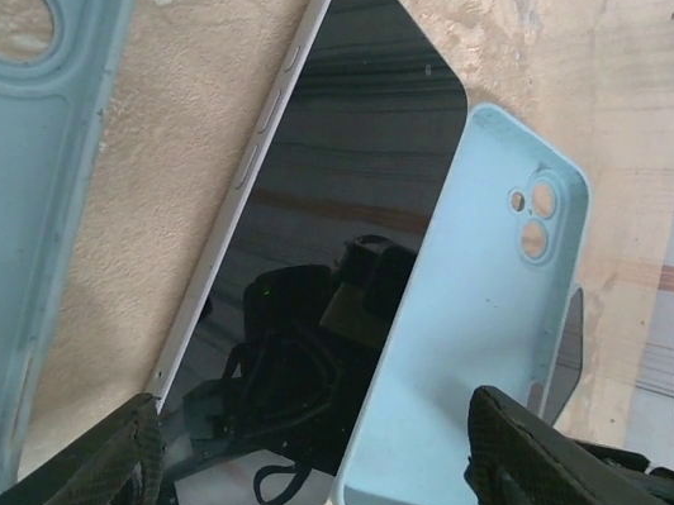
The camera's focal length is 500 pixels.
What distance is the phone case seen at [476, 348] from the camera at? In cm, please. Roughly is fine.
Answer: 20 centimeters.
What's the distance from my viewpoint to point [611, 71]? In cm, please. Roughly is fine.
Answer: 30 centimeters.
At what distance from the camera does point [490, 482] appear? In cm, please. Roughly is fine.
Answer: 9 centimeters.
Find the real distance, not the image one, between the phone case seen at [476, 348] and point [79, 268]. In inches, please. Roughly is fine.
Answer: 6 inches.
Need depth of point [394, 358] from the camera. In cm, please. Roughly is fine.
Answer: 17 centimeters.
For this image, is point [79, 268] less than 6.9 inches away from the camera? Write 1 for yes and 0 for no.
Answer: 1
